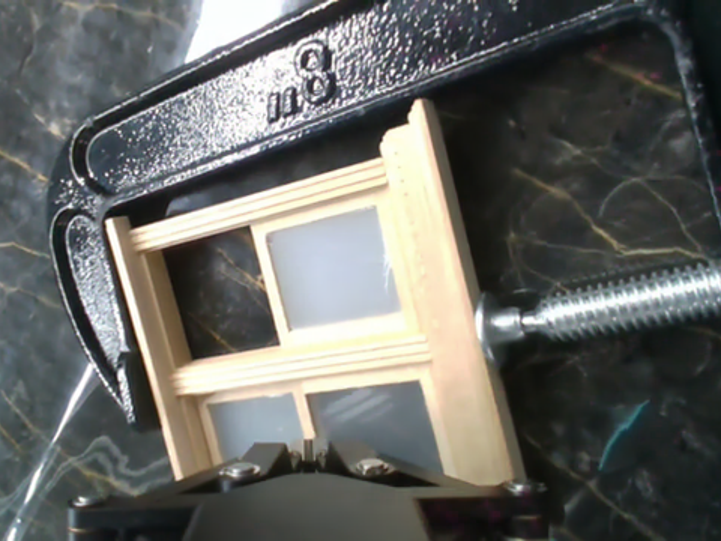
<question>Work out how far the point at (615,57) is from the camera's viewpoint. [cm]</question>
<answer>About 20.9 cm.</answer>
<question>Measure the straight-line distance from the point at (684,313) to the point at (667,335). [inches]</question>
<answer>Looks like 0.9 in.</answer>
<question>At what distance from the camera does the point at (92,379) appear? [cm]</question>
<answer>It's 32.2 cm away.</answer>
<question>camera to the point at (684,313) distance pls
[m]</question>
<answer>Its depth is about 0.197 m.</answer>
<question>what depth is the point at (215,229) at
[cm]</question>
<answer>Roughly 26.3 cm from the viewpoint.</answer>
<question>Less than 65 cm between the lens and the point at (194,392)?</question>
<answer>yep</answer>
